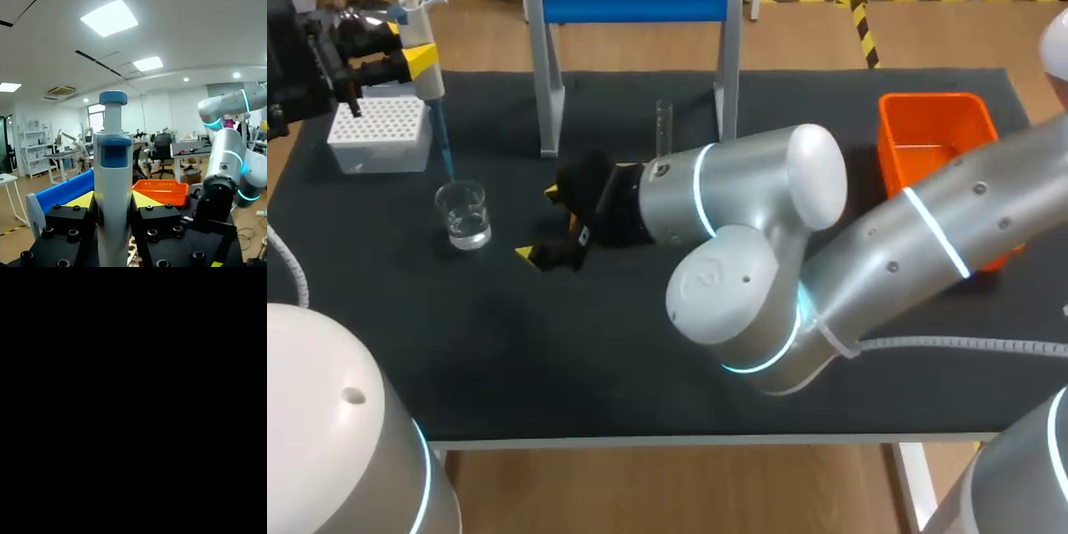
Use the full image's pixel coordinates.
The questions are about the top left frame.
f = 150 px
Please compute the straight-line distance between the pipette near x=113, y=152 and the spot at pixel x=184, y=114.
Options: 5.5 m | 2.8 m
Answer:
5.5 m
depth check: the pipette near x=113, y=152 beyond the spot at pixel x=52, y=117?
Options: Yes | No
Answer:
No
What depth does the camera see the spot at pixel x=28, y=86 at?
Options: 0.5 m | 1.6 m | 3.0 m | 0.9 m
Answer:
3.0 m
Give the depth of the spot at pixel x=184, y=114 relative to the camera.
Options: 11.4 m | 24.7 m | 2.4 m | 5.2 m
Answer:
5.2 m
